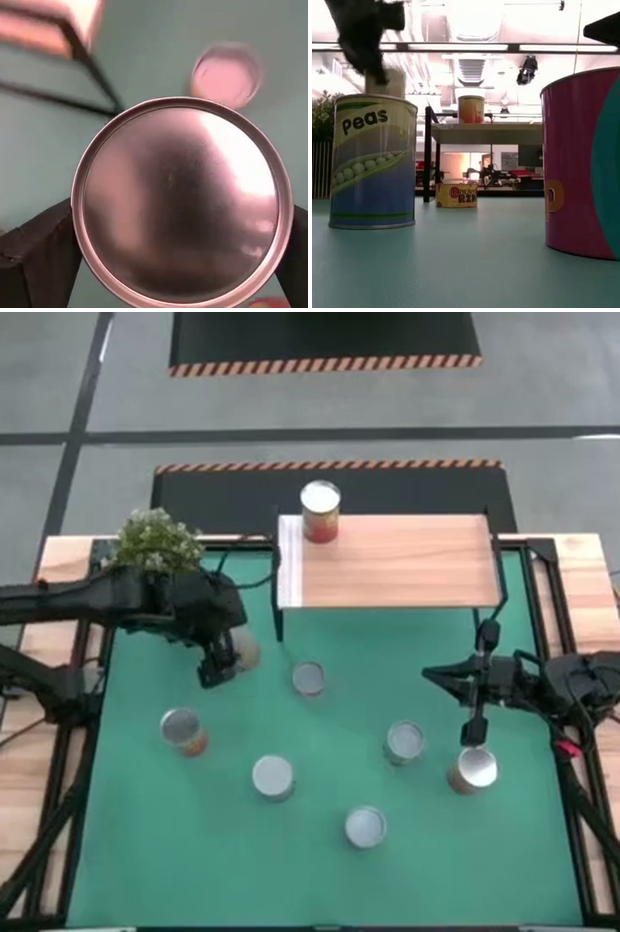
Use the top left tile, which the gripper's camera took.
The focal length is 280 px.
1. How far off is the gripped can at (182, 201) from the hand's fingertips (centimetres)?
2.7
